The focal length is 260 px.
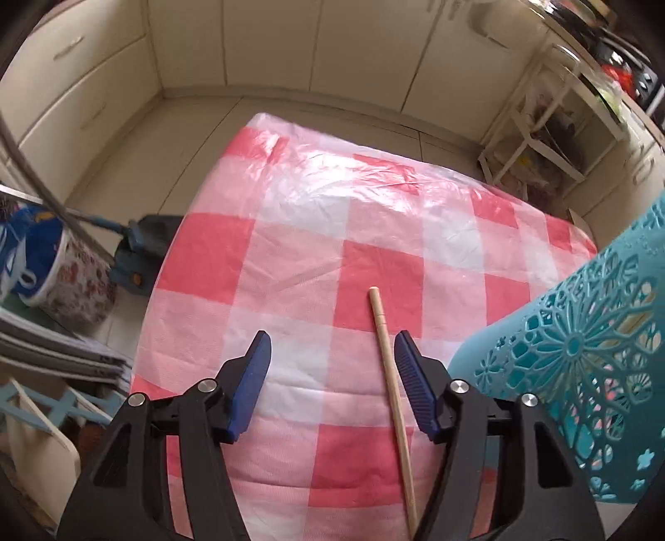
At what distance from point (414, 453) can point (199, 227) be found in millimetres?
197

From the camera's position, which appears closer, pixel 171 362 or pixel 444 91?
pixel 171 362

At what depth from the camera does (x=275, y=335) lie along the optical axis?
0.444 feet

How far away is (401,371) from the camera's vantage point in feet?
0.361

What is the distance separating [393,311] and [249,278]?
0.291 feet

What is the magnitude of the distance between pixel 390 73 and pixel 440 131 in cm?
32.9

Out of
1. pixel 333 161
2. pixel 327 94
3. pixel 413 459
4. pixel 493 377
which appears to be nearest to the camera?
pixel 493 377

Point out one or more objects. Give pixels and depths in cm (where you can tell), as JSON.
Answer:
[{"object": "vacuum", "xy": [137, 258]}, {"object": "floral bin", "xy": [62, 266]}, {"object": "white shelf rack", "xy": [540, 125]}, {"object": "single chopstick", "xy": [391, 375], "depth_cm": 13.5}]

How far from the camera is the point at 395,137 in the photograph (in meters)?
0.887

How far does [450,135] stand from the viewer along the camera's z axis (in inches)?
34.83

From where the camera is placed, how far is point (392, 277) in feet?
0.531

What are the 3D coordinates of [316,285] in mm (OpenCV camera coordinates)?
(-9, 9, 151)

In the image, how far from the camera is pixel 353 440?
120 mm

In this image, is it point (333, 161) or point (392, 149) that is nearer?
point (333, 161)

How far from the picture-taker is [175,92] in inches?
32.16

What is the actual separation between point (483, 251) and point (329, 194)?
0.133 m

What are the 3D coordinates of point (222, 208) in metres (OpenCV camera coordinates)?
(-0.073, -0.042, 0.158)

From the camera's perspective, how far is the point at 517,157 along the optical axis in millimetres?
633
